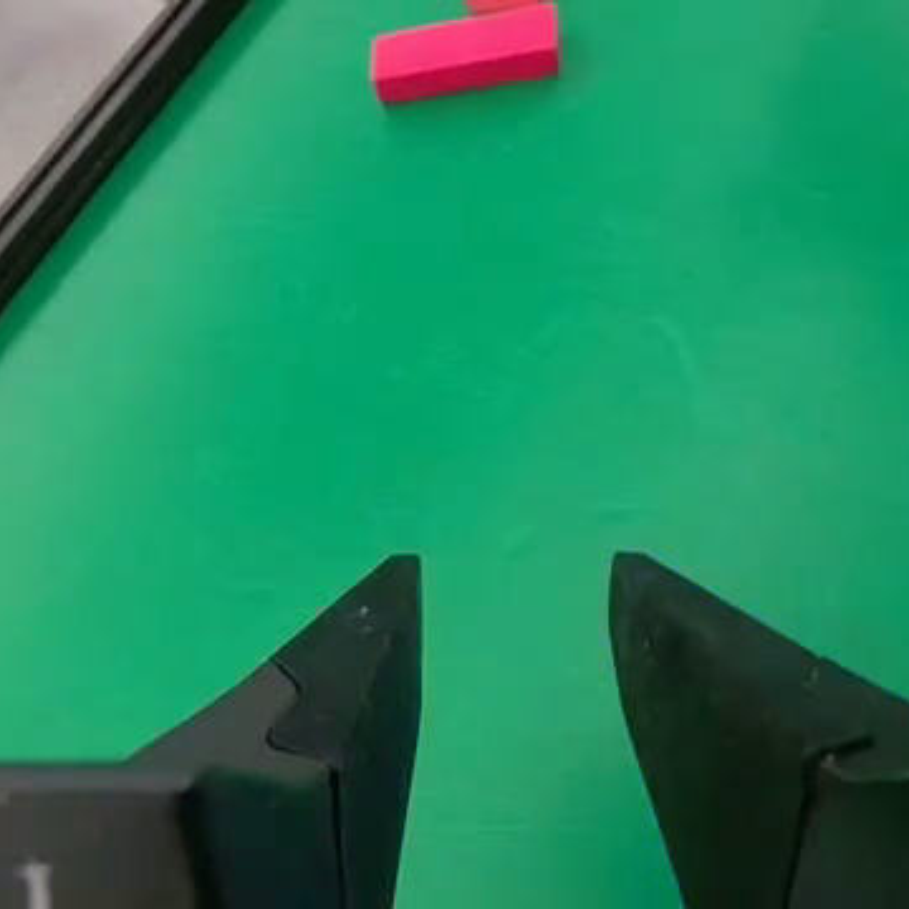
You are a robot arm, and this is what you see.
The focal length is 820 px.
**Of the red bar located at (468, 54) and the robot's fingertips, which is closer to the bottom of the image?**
the robot's fingertips

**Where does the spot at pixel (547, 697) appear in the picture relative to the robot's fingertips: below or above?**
below

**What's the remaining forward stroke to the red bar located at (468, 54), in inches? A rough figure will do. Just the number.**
10

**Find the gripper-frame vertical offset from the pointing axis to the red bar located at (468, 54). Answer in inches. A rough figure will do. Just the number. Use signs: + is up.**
4

